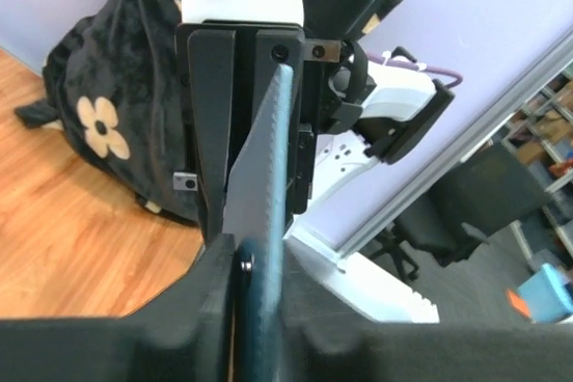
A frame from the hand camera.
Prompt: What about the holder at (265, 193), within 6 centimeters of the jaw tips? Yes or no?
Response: yes

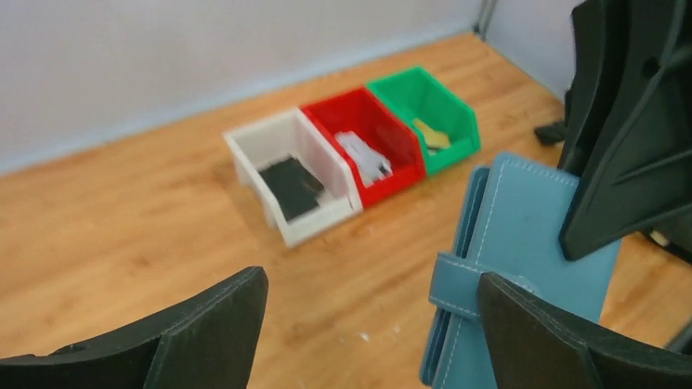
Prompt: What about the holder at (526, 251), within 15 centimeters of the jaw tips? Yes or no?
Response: yes

